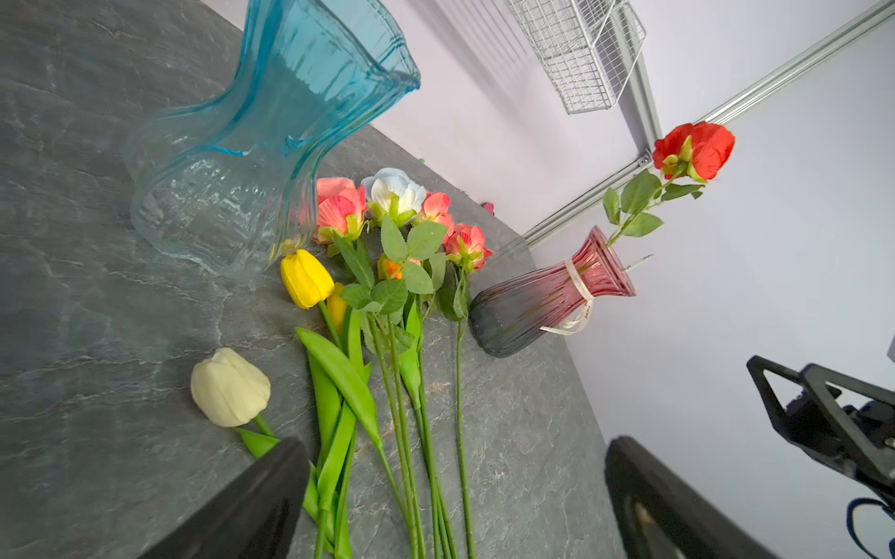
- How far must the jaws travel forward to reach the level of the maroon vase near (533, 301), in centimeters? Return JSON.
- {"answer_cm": 31.7}
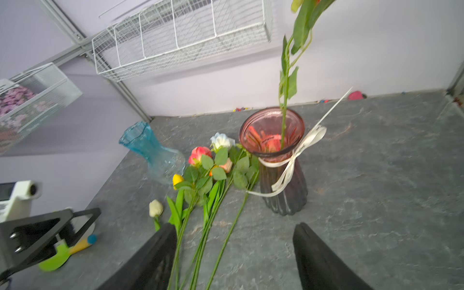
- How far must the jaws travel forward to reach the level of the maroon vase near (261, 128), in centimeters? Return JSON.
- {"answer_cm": 20.3}
